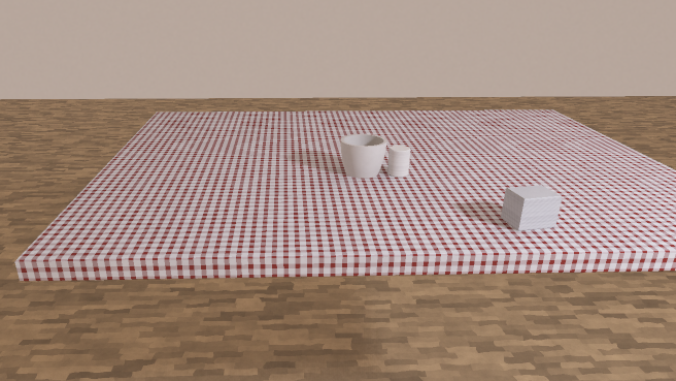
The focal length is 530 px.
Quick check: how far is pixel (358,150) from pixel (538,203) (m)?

about 0.288 meters

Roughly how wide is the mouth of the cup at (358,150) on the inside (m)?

about 0.067 meters

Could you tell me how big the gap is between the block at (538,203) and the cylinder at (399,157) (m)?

about 0.198 meters

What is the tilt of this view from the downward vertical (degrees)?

about 69°

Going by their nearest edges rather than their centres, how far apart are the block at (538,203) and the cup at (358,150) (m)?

about 0.219 meters

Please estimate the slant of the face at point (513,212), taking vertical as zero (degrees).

about 0°

